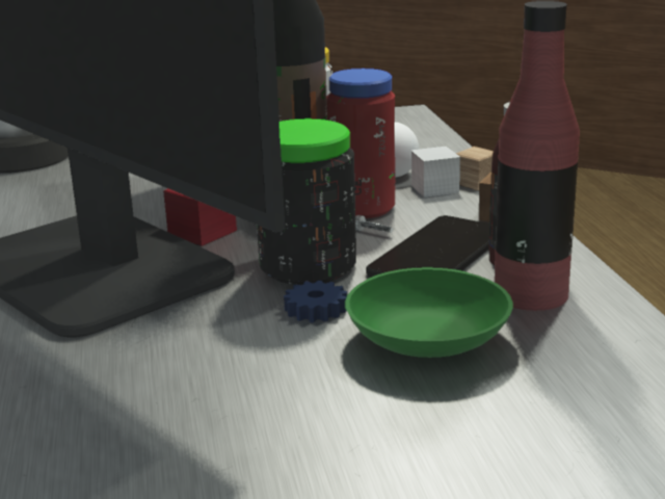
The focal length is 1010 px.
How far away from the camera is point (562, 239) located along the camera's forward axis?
0.767m

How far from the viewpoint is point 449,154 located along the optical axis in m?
1.033

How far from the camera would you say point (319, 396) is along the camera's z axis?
0.678m

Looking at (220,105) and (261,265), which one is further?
(261,265)

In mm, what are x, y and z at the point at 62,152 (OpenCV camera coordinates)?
(-312, -113, 1172)

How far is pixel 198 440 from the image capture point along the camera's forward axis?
63.4 cm

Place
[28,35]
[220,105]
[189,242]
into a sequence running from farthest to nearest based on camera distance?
[189,242]
[28,35]
[220,105]

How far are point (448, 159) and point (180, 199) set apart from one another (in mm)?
279

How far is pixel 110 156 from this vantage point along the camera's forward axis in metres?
0.793

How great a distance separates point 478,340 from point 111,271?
0.333m

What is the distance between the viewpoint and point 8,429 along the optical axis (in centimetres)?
65.3

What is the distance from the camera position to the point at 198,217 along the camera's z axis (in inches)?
36.04

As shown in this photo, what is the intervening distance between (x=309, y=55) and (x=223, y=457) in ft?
1.451

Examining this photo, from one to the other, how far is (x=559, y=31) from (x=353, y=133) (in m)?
0.268

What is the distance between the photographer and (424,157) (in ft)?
3.364

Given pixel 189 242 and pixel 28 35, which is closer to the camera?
pixel 28 35

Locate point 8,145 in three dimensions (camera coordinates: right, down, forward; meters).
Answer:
(-0.361, -0.117, 1.131)

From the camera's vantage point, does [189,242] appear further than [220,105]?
Yes

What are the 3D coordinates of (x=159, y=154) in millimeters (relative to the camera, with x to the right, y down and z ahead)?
(-126, -69, 736)

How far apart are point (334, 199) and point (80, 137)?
8.34 inches

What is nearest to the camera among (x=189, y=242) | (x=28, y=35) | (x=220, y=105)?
(x=220, y=105)

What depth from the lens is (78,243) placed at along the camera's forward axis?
91.6cm

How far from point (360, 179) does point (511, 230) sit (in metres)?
0.225
